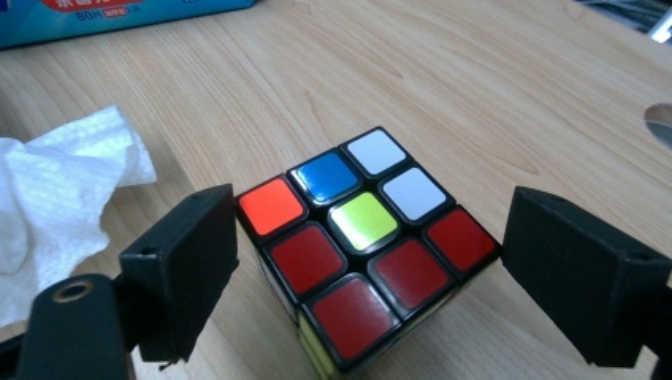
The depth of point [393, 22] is 0.25 meters.
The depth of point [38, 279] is 0.12 meters.
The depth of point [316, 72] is 0.22 meters.
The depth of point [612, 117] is 0.21 meters.
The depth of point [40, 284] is 0.12 meters.
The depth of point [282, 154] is 0.18 meters.
